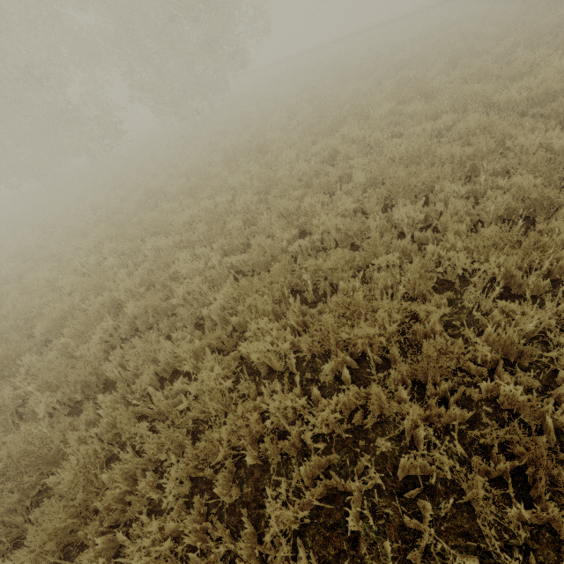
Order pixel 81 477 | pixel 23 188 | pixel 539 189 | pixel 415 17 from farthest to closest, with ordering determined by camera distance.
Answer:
pixel 23 188 → pixel 415 17 → pixel 539 189 → pixel 81 477

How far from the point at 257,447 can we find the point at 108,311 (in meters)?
4.84

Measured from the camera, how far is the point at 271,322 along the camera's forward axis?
4160mm

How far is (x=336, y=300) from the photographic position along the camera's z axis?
3.98 meters

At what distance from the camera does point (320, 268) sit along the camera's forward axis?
4.39m

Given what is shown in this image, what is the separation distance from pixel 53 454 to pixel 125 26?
21738 mm

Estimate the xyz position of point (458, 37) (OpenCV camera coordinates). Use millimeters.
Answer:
(8111, -11226, 12945)

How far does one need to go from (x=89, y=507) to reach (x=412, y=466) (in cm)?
340

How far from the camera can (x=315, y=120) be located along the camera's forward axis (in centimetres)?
1062

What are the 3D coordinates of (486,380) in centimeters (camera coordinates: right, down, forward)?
(214, 103, 296)

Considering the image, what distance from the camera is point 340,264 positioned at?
14.5 ft

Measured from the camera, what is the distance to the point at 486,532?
2045 millimetres

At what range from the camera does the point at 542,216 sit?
413cm

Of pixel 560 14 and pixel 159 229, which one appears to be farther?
pixel 560 14

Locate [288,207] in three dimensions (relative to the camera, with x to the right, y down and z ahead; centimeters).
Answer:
(14, -162, 613)

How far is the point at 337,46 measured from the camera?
29453mm

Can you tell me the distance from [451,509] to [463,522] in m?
0.10

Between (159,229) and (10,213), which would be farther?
(10,213)

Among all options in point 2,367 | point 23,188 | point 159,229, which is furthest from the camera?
point 23,188

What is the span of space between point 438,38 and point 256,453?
19.8 m

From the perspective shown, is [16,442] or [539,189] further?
[539,189]

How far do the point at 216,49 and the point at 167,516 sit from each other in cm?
2215

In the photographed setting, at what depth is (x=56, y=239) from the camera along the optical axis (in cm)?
1105
